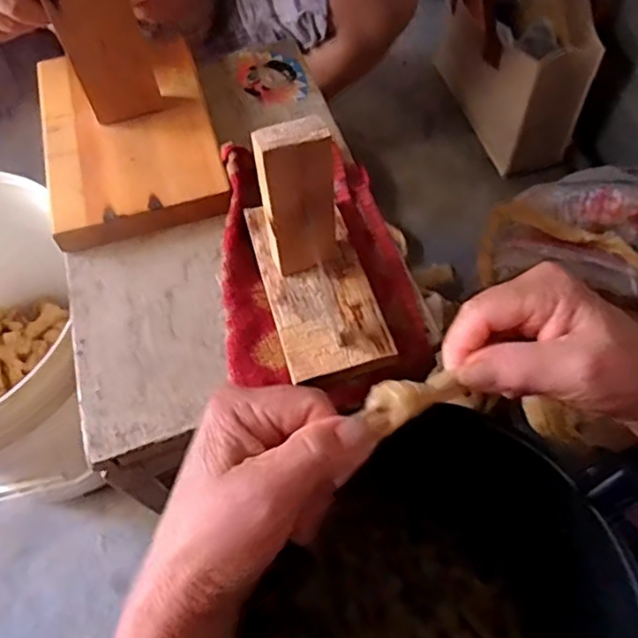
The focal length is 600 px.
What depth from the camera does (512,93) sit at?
3.027ft

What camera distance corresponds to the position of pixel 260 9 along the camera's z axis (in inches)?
28.14

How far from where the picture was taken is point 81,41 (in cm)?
42.1

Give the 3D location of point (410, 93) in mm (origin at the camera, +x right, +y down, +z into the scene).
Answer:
(182, -447, 1141)

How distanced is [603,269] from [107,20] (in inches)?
22.14

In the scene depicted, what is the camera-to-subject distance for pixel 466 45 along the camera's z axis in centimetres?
97.2

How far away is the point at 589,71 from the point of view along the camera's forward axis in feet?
2.82

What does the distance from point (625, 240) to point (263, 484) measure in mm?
618

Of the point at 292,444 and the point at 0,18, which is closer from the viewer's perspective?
the point at 292,444

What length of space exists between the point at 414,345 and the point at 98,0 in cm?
33.3

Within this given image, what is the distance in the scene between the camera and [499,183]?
104.4cm

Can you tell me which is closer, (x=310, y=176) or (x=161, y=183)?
(x=310, y=176)

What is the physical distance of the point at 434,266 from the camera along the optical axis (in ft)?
3.18

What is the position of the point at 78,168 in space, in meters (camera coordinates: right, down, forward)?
(-0.196, -0.123, 0.474)

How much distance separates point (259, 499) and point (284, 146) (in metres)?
0.19

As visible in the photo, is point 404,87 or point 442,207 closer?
point 442,207

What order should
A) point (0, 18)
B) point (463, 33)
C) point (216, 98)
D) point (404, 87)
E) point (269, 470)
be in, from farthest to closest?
point (404, 87) → point (463, 33) → point (216, 98) → point (0, 18) → point (269, 470)

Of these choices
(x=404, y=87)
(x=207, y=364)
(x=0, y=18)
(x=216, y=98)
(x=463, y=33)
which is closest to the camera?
(x=207, y=364)

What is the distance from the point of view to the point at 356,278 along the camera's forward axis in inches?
16.79

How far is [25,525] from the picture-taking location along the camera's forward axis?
825 millimetres

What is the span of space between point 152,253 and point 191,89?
161mm

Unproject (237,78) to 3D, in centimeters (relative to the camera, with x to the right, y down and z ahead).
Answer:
(-7.9, -23.4, 55.6)

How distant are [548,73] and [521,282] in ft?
2.36
